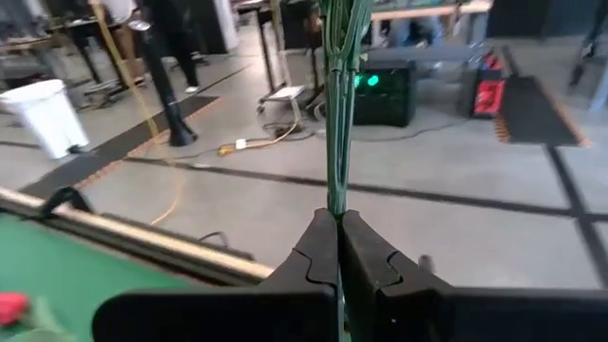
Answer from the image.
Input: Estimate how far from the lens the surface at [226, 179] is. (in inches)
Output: 87.7 inches
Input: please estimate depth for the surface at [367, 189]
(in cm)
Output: 190.5 centimeters
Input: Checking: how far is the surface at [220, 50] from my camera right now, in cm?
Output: 576.2 centimeters
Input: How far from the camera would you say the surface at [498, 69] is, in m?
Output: 2.303 meters
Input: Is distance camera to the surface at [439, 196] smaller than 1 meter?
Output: no
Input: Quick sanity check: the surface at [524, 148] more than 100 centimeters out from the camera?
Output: yes
